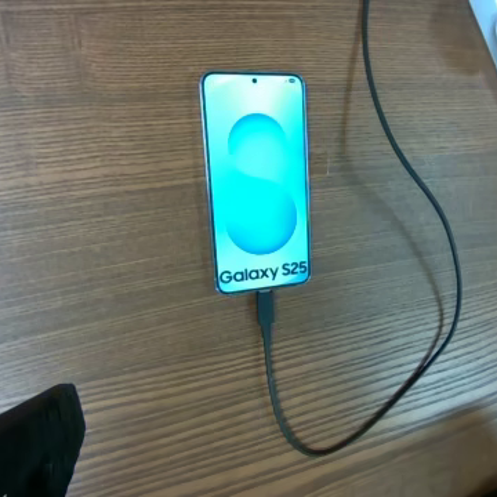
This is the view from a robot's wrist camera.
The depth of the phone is 293 millimetres.
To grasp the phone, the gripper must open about 69 millimetres.
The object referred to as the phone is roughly 144 millimetres long.
